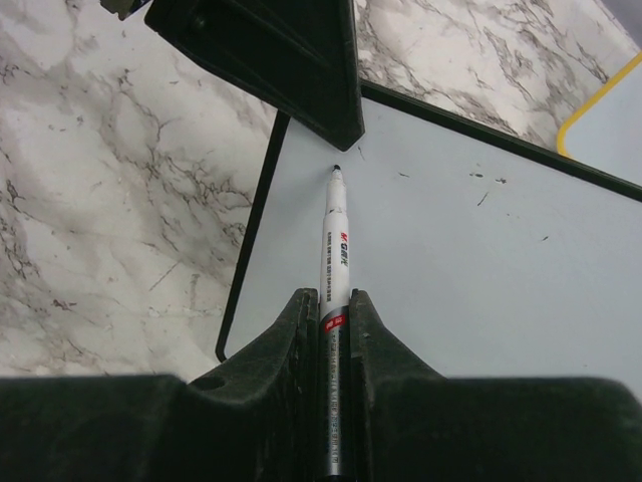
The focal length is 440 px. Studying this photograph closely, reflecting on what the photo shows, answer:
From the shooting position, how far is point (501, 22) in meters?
0.455

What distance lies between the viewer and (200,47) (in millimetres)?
147

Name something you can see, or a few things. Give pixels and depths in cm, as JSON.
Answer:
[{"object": "white marker", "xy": [333, 236], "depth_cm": 15.7}]

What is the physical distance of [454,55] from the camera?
430mm

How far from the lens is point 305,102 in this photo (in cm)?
16.8

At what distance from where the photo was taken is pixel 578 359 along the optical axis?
26.3cm

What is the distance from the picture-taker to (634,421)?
0.032m

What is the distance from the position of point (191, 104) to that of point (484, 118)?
0.272m

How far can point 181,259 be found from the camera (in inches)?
12.92

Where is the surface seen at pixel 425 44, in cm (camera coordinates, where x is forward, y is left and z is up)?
(42.5, -10.4, 19.4)

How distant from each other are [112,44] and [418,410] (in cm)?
40.3

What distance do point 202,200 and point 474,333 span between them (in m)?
0.221

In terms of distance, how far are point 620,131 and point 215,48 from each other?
1.253ft

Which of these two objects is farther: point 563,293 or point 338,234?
point 563,293

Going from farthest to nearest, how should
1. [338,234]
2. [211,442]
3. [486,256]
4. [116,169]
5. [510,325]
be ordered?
1. [116,169]
2. [510,325]
3. [486,256]
4. [338,234]
5. [211,442]

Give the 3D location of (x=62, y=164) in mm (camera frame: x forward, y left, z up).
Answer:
(327, 186, 55)

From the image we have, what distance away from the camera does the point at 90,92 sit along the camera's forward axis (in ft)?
1.126

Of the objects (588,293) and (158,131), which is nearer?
(588,293)
